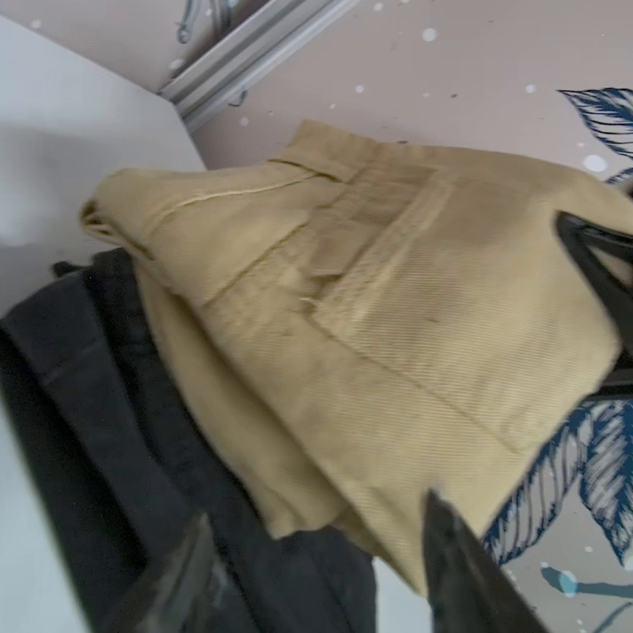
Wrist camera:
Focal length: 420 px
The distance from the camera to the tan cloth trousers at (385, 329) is 17cm.
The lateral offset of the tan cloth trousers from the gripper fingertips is 3cm right.
